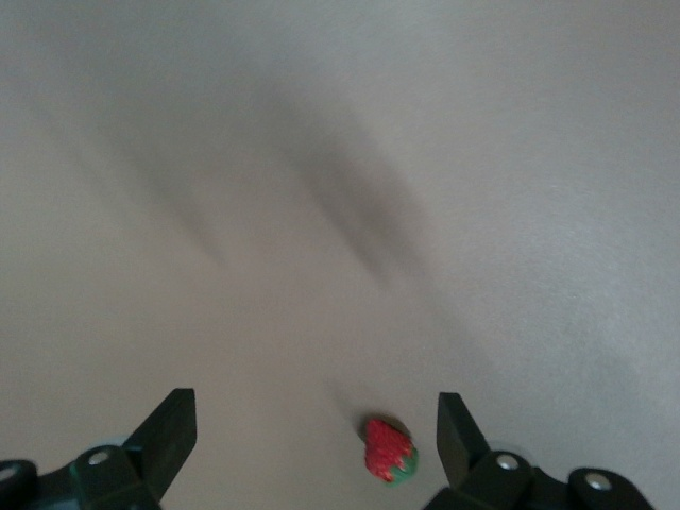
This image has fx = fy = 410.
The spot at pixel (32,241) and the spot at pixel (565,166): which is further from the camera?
the spot at pixel (32,241)
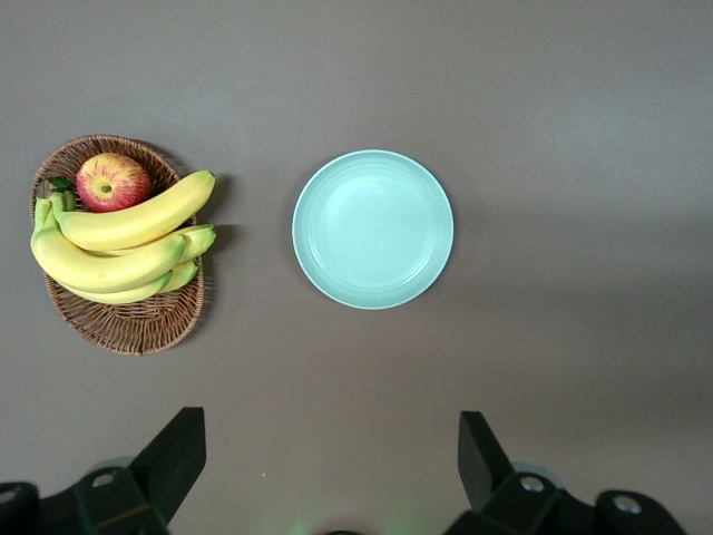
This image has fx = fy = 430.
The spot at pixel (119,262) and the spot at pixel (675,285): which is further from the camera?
the spot at pixel (675,285)
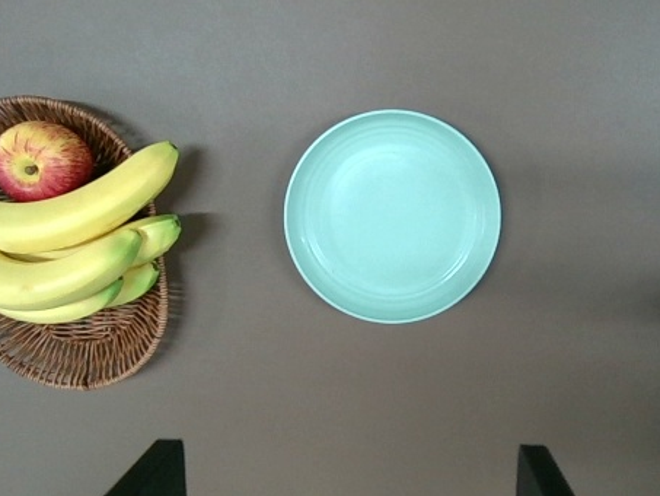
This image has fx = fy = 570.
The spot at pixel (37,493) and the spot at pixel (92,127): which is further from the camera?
the spot at pixel (37,493)
